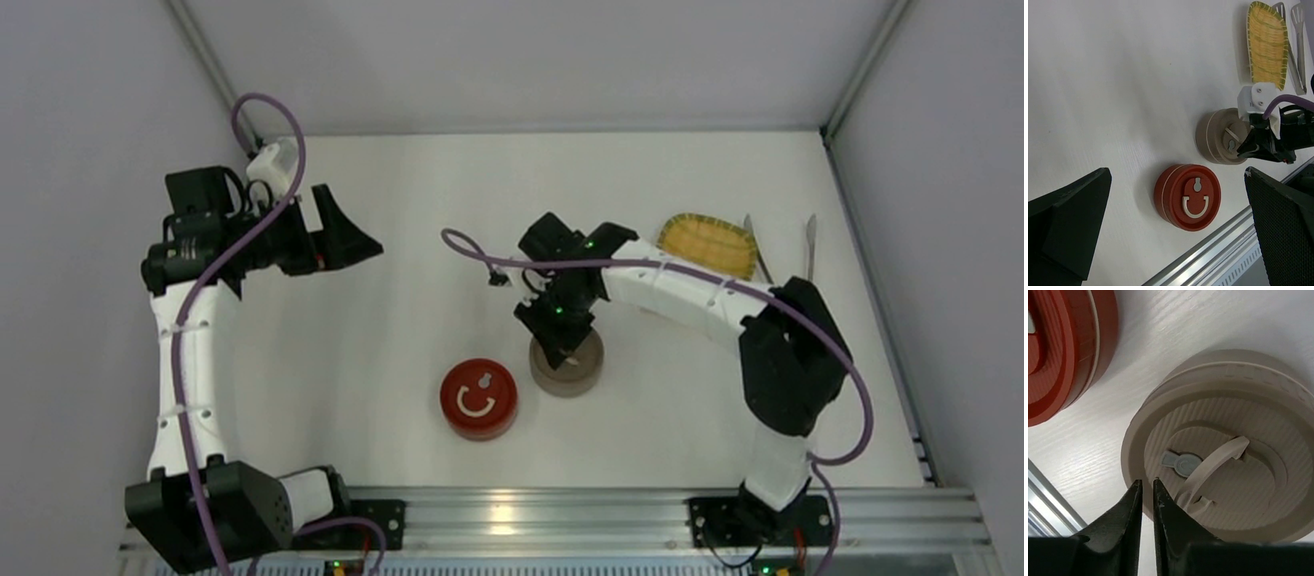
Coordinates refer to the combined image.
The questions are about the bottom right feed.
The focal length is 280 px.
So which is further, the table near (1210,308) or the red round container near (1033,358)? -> The table is more distant.
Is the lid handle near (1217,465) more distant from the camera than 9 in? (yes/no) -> no
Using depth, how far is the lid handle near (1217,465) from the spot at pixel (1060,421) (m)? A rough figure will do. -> About 0.16 m apart.
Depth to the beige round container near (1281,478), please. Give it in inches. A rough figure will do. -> Close to 6 in.
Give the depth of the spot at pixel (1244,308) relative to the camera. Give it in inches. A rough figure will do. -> Somewhere near 6 in.
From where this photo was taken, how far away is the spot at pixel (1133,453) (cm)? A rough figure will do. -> Its depth is about 16 cm.
